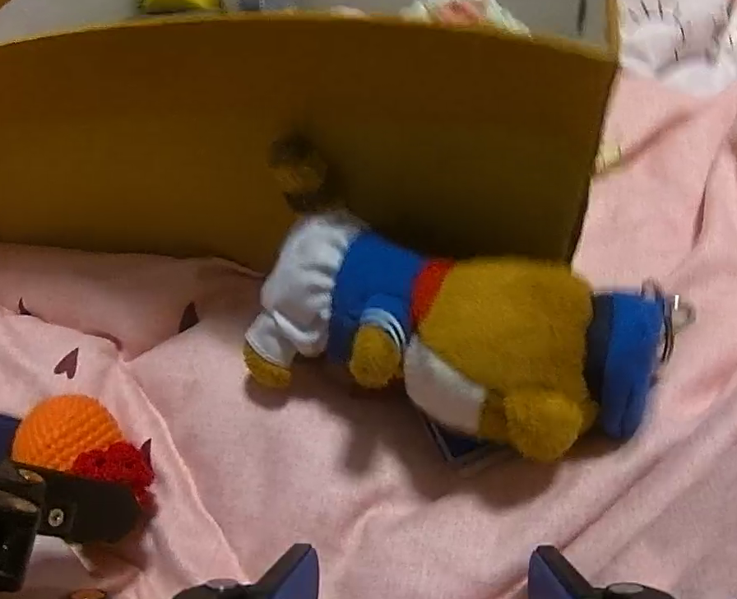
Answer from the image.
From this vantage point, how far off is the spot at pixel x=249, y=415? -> Its depth is about 0.222 m.
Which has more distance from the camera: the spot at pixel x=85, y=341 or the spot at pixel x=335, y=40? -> I think the spot at pixel x=85, y=341.
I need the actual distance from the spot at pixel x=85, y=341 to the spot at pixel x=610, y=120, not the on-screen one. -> Roughly 0.290 m in a straight line.
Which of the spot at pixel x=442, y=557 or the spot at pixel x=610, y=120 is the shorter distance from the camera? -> The spot at pixel x=442, y=557 is closer to the camera.
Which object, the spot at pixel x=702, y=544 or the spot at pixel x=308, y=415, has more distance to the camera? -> The spot at pixel x=308, y=415 is the farther one.
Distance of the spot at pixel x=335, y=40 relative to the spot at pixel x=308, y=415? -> Just about 0.127 m.
